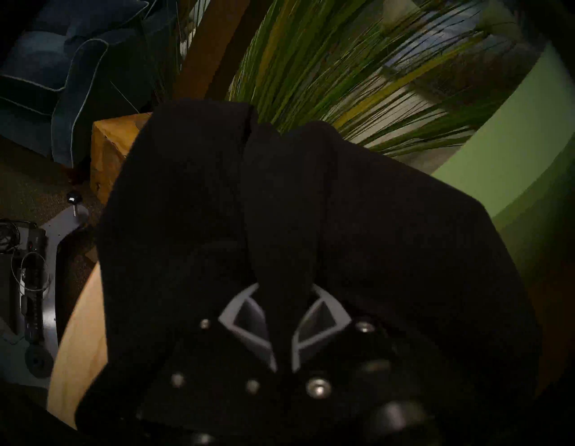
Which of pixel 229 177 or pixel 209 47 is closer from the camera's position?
pixel 229 177

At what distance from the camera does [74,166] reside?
73.5cm

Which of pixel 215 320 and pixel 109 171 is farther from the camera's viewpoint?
pixel 109 171

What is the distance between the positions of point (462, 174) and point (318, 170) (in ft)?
0.286

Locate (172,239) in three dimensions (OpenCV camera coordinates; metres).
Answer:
(-0.059, 0.009, 0.112)

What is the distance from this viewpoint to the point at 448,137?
14.51 inches

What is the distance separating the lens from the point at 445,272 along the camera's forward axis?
0.296ft

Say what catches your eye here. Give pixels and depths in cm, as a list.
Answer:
- jacket (279, 193): 10.8 cm

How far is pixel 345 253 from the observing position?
10.5cm

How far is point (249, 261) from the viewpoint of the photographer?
0.108 metres

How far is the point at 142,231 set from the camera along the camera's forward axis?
0.358 feet

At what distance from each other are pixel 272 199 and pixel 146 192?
0.219ft

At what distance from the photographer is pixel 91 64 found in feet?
1.826

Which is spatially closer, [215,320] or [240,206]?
[215,320]

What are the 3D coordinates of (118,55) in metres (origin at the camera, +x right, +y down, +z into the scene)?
(-0.611, -0.615, 0.639)

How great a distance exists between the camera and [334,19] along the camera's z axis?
0.318 m

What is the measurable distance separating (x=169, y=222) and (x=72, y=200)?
869mm

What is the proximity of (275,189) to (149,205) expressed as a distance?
0.067 m
